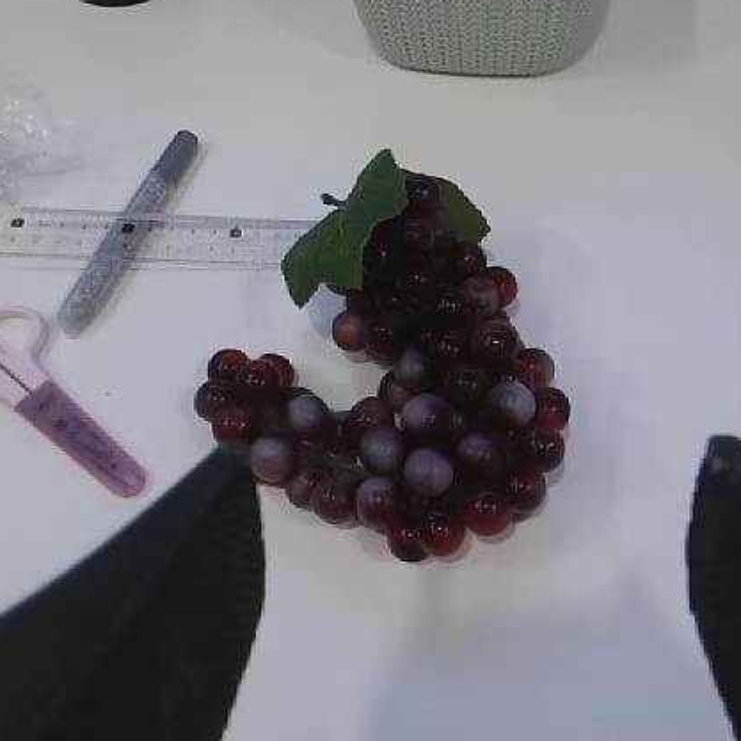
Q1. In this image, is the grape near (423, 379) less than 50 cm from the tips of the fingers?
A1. yes

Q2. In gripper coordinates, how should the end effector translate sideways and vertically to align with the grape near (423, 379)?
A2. left by 1.6 cm, then down by 10.6 cm

